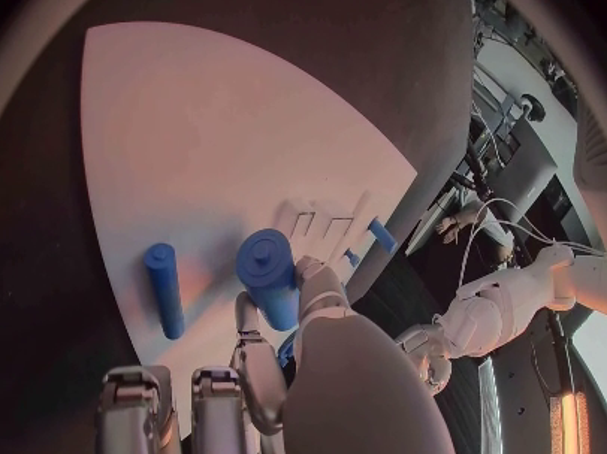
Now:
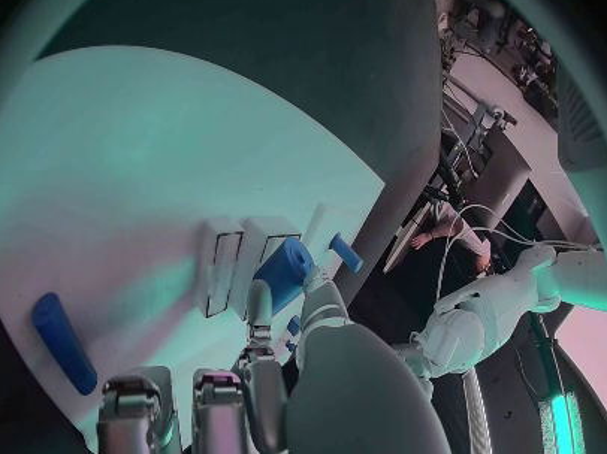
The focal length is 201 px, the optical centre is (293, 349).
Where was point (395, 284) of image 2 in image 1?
[416, 267]
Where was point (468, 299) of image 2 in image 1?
[488, 288]
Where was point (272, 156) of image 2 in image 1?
[339, 152]
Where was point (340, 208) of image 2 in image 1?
[380, 195]
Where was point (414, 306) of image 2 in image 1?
[435, 291]
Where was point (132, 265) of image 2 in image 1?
[227, 230]
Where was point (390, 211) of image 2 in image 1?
[420, 197]
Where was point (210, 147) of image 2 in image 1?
[299, 141]
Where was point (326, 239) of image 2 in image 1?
[367, 222]
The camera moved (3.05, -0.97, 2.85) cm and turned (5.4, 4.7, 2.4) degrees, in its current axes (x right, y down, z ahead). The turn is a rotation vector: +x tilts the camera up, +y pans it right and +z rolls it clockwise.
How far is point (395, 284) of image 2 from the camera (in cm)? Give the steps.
Same point in image 1: (416, 267)
Lens distortion: too large to triangulate
Depth by eye ≈ 239.0 cm
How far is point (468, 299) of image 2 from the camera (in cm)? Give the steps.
Same point in image 1: (488, 288)
Lens distortion: too large to triangulate
Depth by eye ≈ 26.9 cm
